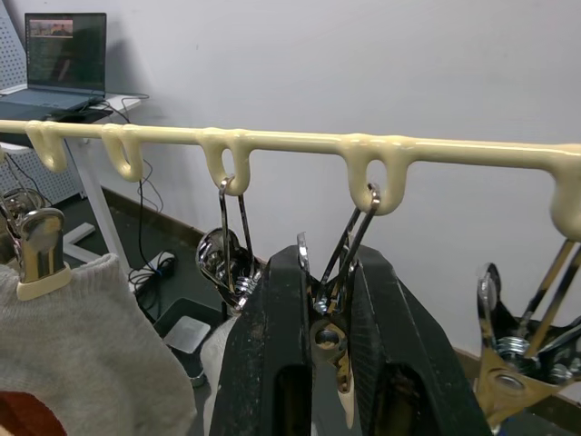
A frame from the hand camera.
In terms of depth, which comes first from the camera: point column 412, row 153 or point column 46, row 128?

point column 412, row 153

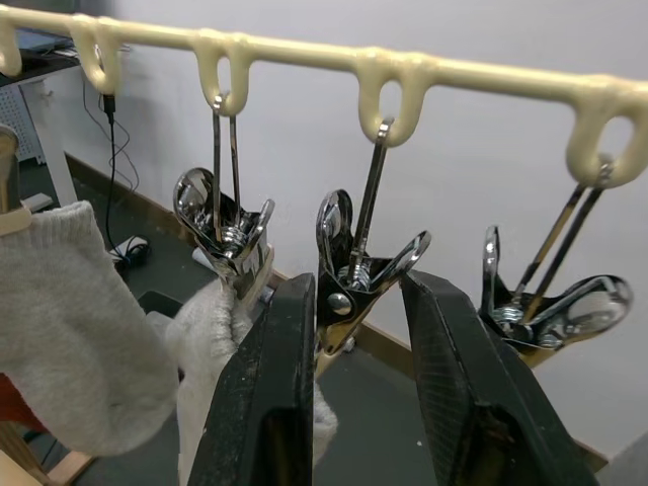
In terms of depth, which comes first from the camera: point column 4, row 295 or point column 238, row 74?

point column 238, row 74

